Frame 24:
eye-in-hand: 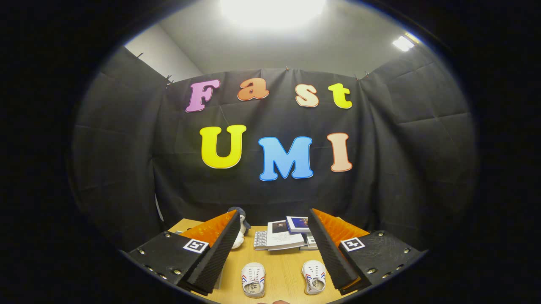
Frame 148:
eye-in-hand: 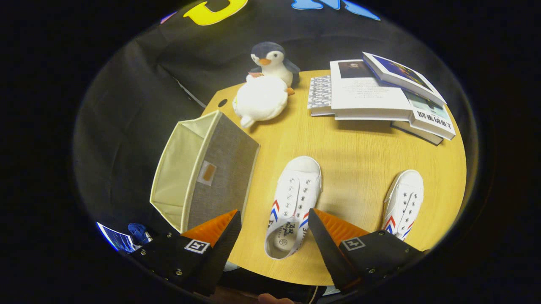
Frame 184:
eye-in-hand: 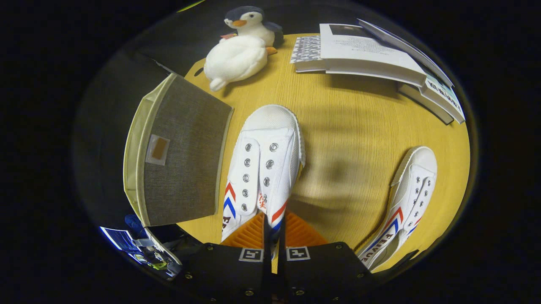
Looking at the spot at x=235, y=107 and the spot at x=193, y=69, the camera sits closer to the spot at x=235, y=107.
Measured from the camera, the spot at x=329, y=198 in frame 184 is seventeen centimetres away.
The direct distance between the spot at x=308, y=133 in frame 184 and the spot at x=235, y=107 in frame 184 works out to sixteen centimetres.
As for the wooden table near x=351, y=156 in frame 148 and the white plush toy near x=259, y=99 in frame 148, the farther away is the white plush toy.
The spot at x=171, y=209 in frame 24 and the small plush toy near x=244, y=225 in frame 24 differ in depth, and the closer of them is the small plush toy near x=244, y=225 in frame 24.
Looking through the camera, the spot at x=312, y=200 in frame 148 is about twenty-two centimetres away.
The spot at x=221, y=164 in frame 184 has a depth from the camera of twenty-five centimetres.
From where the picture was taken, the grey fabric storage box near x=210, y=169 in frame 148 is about twenty-three centimetres away.
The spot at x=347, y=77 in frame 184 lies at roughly seventeen centimetres from the camera.
